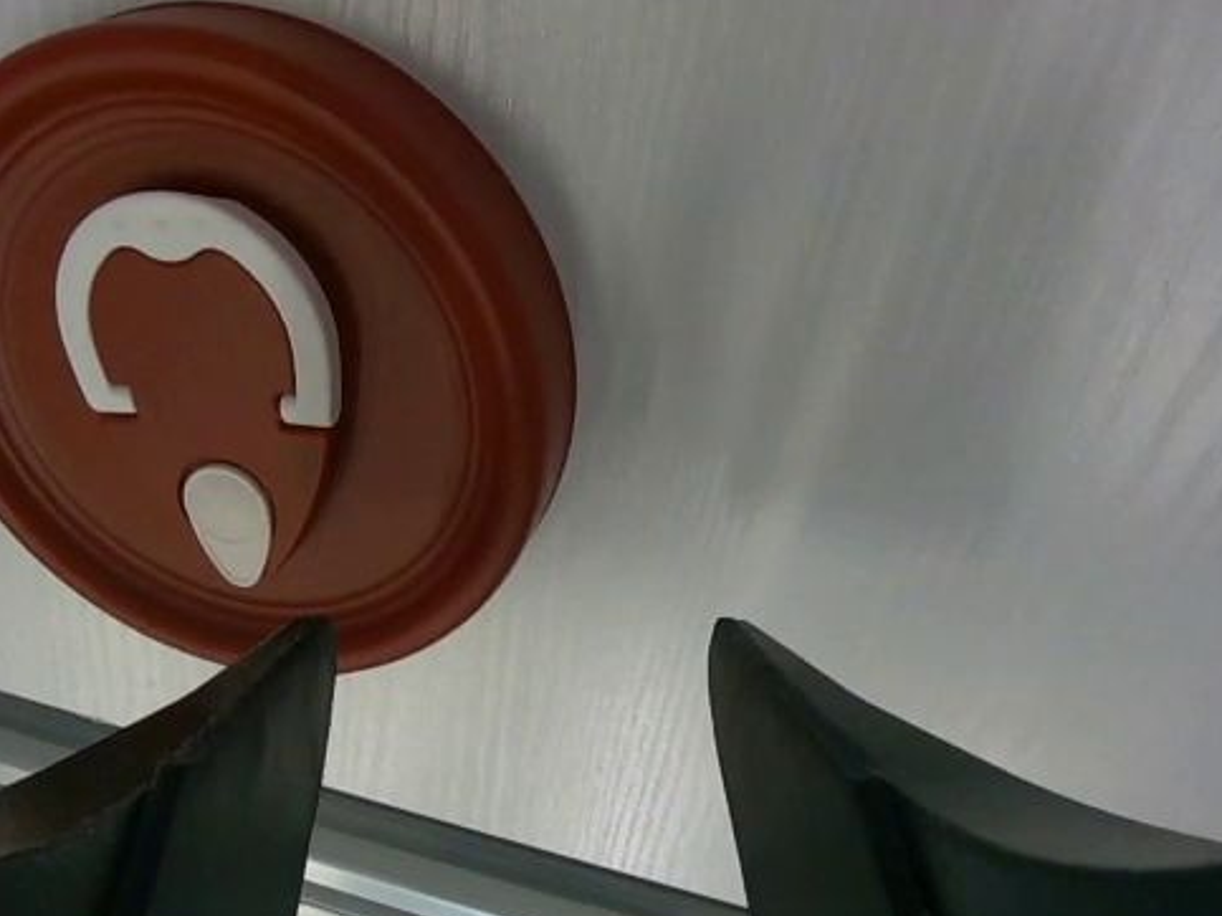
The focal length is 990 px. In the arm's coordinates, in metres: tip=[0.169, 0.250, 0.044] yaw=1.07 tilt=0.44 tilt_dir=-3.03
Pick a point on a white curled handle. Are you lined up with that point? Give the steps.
White curled handle: at (170, 226)
Where the gripper would land: (571, 528)
Gap right in the picture ≈ -0.058 m
Gap up in the picture ≈ 0.055 m
Picture right, in the arm's axes = (cos(yaw), sin(yaw)) = (cos(1.07), sin(1.07)) = (0.480, 0.877)
Picture up, in the arm's axes = (-sin(yaw), cos(yaw)) = (-0.877, 0.480)
Move = gap right × picture right + gap up × picture up = -0.058 × (0.480, 0.877) + 0.055 × (-0.877, 0.480) = (-0.076, -0.024) m
Goal = tip + move = (0.169, 0.250) + (-0.076, -0.024) = (0.093, 0.226) m
Length of the move = √((-0.076)² + (-0.024)²) = 0.080 m
Lined up (within 0.02 m)? 0.080 ≥ 0.02, so no
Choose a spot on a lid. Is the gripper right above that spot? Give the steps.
Lid: at (236, 325)
Where the gripper would land: (571, 528)
Gap right in the picture ≈ -0.049 m
Gap up in the picture ≈ 0.040 m
Picture right, in the arm's axes = (cos(yaw), sin(yaw)) = (cos(1.07), sin(1.07)) = (0.480, 0.877)
Picture up, in the arm's axes = (-sin(yaw), cos(yaw)) = (-0.877, 0.480)
Move = gap right × picture right + gap up × picture up = -0.049 × (0.480, 0.877) + 0.040 × (-0.877, 0.480) = (-0.059, -0.024) m
Goal = tip + move = (0.169, 0.250) + (-0.059, -0.024) = (0.110, 0.226) m
Length of the move = √((-0.059)² + (-0.024)²) = 0.064 m
Lined up (within 0.02 m)? 0.064 ≥ 0.02, so no
